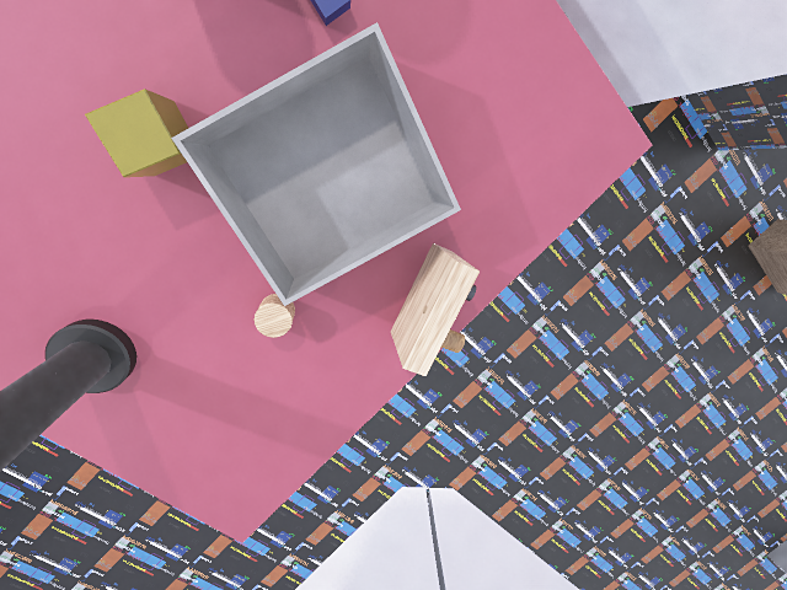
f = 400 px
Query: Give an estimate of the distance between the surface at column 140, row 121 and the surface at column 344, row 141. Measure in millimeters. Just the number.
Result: 194
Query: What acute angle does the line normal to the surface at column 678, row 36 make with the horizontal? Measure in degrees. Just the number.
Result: 0
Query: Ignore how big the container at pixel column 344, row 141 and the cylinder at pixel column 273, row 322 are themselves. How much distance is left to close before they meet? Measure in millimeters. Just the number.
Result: 19
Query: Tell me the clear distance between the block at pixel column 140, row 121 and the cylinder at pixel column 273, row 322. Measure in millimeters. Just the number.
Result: 171
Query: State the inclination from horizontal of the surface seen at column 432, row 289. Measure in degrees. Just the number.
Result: 90
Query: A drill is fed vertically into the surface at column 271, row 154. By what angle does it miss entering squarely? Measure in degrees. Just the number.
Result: 0
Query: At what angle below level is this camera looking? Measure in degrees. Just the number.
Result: 71
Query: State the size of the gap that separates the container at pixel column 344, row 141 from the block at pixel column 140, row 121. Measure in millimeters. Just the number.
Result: 5
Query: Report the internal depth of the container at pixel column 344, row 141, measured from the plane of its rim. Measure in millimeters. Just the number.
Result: 81
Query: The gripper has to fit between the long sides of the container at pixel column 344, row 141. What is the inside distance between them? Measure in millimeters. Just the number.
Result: 171
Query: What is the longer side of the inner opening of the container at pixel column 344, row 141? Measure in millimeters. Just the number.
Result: 196
